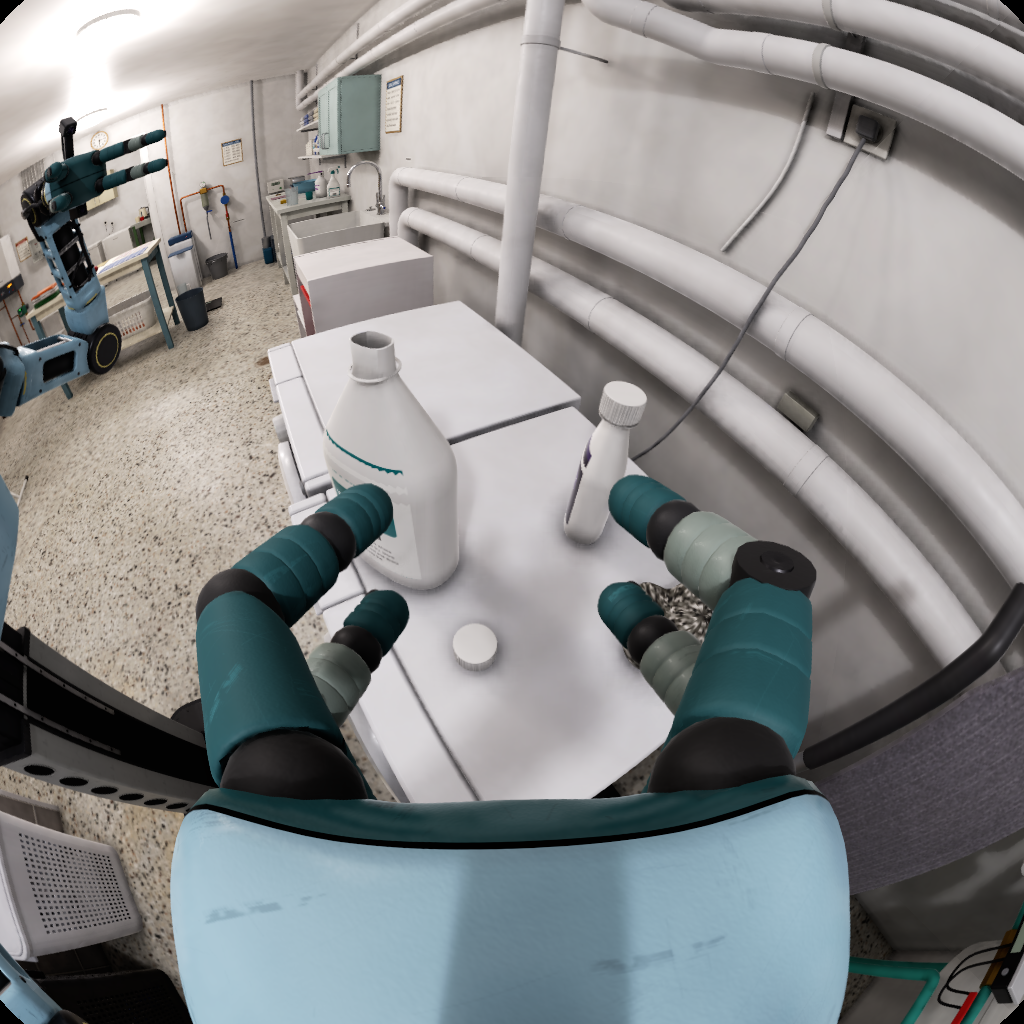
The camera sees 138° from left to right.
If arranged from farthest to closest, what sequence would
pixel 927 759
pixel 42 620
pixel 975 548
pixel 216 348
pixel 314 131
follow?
pixel 314 131, pixel 216 348, pixel 42 620, pixel 975 548, pixel 927 759

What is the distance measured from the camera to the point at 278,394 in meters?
0.840

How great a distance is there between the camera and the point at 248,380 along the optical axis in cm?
226.5

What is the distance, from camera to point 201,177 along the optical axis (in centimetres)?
281.7

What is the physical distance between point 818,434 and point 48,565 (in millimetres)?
3093

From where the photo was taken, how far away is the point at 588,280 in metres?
1.070

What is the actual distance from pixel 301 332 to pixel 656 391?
1781mm

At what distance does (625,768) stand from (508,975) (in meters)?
0.520

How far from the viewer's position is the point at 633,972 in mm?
16

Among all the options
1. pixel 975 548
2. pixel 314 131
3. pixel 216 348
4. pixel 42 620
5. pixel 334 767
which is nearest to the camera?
pixel 334 767

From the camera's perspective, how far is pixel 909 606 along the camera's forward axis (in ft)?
1.605

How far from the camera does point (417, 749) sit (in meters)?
0.434

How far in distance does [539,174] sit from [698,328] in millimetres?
525

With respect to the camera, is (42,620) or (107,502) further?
(107,502)

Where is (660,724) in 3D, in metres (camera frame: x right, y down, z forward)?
(0.189, 0.270, 0.473)

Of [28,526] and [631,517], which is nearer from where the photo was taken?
[631,517]

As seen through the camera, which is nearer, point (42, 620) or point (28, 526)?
point (42, 620)

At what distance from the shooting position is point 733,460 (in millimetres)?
906

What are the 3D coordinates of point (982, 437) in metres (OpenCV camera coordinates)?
(0.770, -0.122, 0.380)

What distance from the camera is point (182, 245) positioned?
10.284 ft

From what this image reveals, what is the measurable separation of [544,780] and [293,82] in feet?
19.896

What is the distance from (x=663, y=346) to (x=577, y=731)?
0.751m

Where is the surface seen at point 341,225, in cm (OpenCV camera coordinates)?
(-109.2, -183.4, 215.1)
